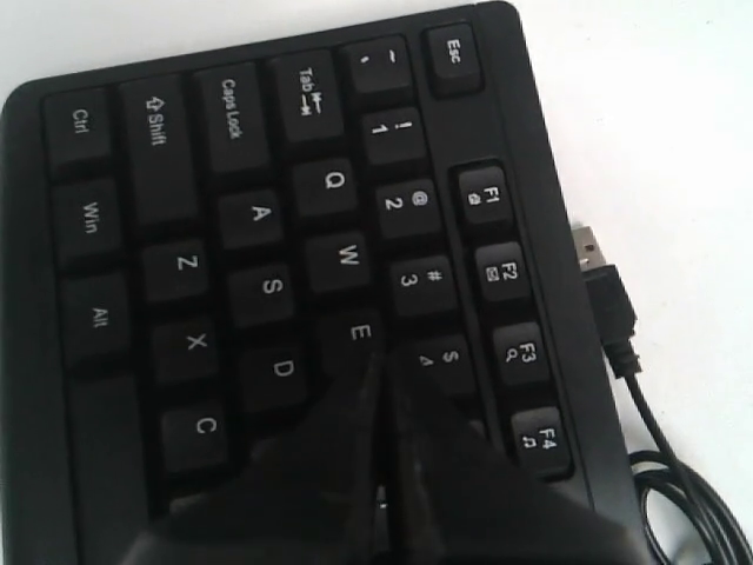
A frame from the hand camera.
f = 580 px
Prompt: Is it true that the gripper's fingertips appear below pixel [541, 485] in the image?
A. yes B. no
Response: B.

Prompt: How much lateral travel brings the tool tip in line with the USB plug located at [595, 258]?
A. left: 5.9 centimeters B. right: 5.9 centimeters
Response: B.

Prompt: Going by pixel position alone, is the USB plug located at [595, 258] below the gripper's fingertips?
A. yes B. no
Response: B.

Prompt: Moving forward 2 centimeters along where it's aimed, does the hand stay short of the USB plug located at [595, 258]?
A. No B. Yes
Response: B.

